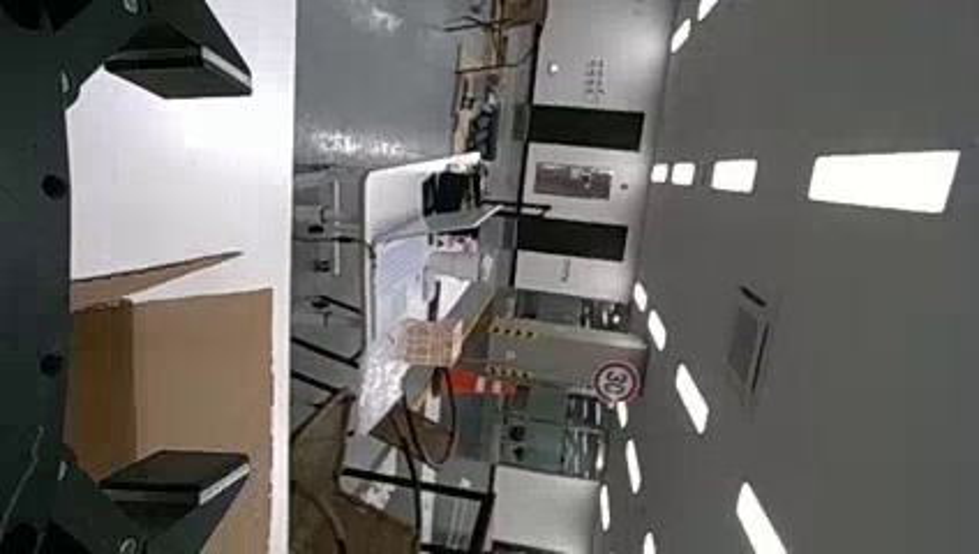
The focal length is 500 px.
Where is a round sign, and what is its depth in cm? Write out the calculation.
Position in the image: (615, 379)
Edges: (594, 382), (638, 382)
Apparent span = 638 - 594 = 44 px
Physical span ≈ 42.9 cm
Distance from the camera = focal length · physical span / apparent span = 500 · 42.9 / 44 = 487.5 cm
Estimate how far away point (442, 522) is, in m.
5.81
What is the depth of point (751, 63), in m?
4.96
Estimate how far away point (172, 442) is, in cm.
26.7
